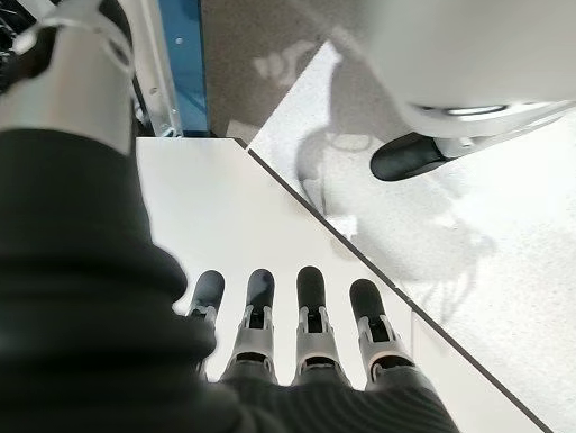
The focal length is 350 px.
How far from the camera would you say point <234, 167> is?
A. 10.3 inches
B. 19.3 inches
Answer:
B.
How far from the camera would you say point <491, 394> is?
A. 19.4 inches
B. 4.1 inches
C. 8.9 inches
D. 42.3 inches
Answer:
A.
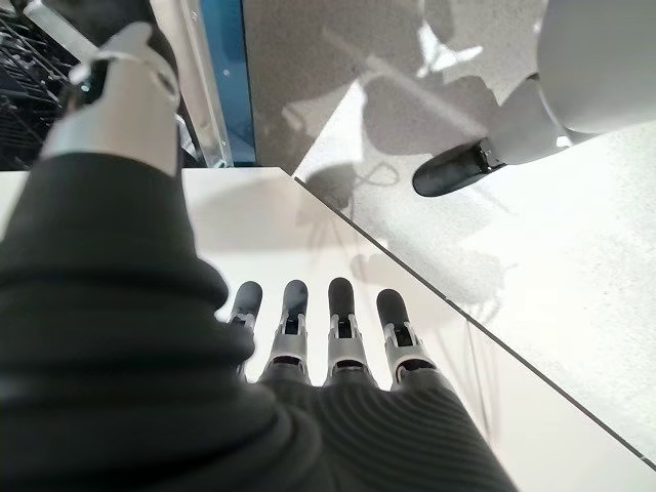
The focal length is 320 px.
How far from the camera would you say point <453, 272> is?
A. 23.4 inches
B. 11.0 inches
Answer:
A.
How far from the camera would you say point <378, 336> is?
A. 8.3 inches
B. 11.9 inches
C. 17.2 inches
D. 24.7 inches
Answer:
B.
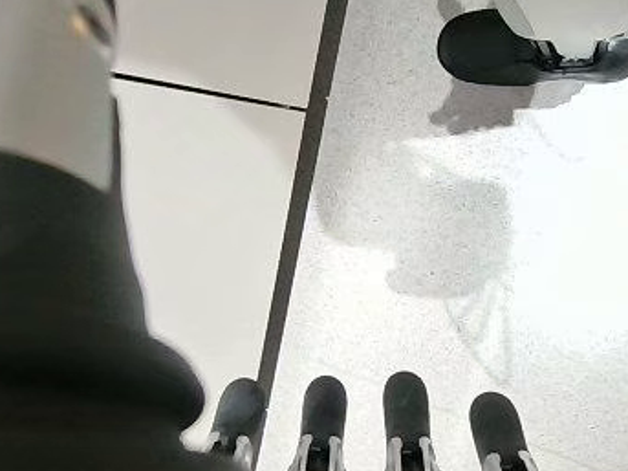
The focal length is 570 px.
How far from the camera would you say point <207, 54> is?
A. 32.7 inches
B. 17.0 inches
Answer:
B.
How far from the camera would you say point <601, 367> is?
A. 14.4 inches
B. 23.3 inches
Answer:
B.
